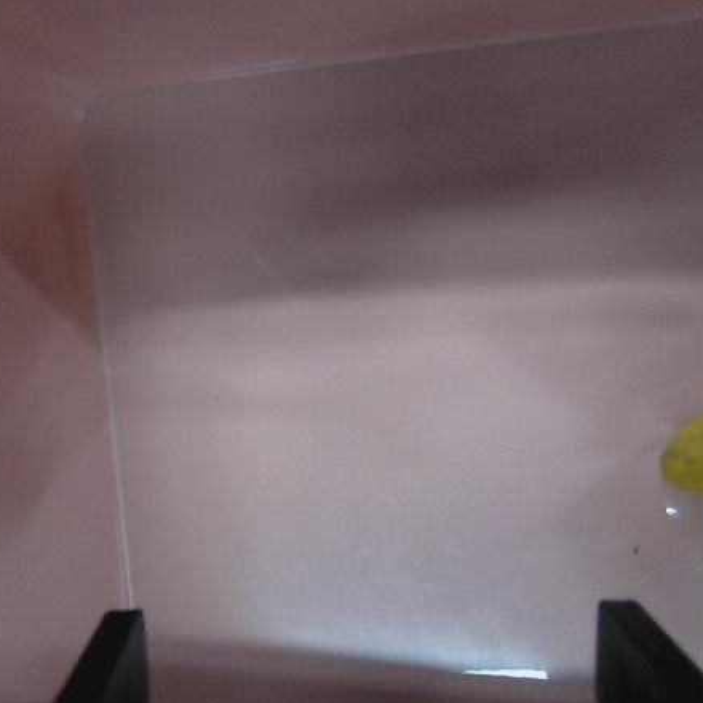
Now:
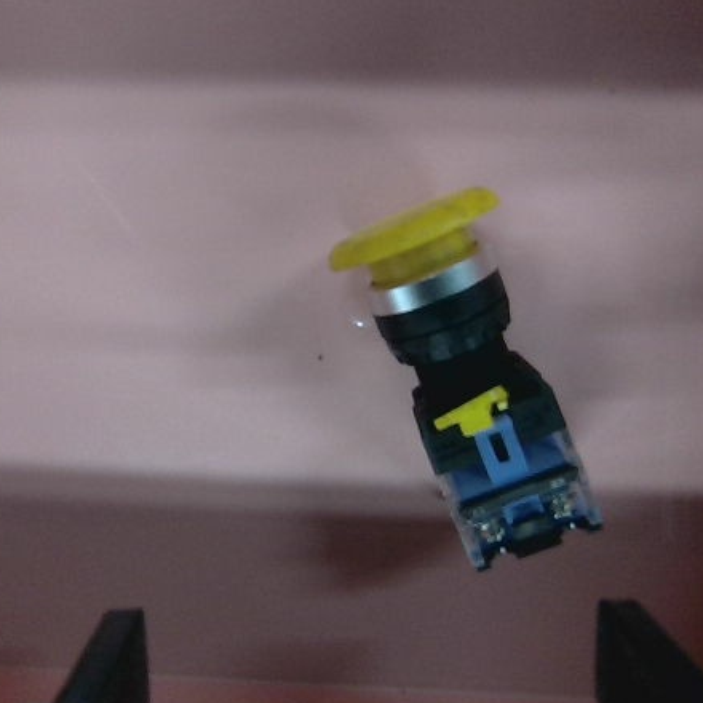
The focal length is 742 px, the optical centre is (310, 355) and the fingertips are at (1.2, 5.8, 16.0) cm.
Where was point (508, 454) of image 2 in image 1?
out of view
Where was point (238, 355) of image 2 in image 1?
[546, 546]
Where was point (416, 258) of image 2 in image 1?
out of view
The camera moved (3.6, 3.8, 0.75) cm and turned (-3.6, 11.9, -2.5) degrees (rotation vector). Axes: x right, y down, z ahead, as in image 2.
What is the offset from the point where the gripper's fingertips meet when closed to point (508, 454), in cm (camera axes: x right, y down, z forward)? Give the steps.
Same point in image 1: out of view, so can't triangulate
Estimated depth ≈ 15.3 cm
Right of the camera = (x - centre x) × depth / focal length = (508 - 310) × 15.3 / 742 = 4.1 cm
Down from the camera = (y - centre y) × depth / focal length = (454 - 355) × 15.3 / 742 = 2.0 cm
From the fingertips = (right, down, depth) - fingertips = (4.1, 2.0, 15.3) - (1.2, 5.8, 16.0) = (2.9, -3.8, -0.7) cm
Would closing now pinch that exact spot? no
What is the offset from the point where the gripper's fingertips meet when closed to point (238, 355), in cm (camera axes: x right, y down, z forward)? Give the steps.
Same point in image 1: (546, 546)
Lens distortion: small
Without the rotation = (546, 546) rotated by (3.6, -11.9, 2.5) degrees = (376, 496)
Shift in y = 496 - 355 = 141 px
Pixels from centre = 496 - 355 = 141 px
Depth = (focal length × move down - pixels from centre × move ahead) / shift = (742 × 3.8 - 141 × 0.75) / 141 = (2819.6 - 105.75) / 141 = 2713.85 / 141 = 19.2 cm
Right of the camera = (x - centre x) × depth / focal length = (238 - 310) × 19.2 / 742 = -1.9 cm
Down from the camera = (y - centre y) × depth / focal length = (355 - 355) × 19.2 / 742 = 0.0 cm
From the fingertips = (right, down, depth) - fingertips = (-1.9, 0.0, 19.2) - (1.2, 5.8, 16.0) = (-3.1, -5.8, 3.2) cm
Would closing now pinch that exact spot? no
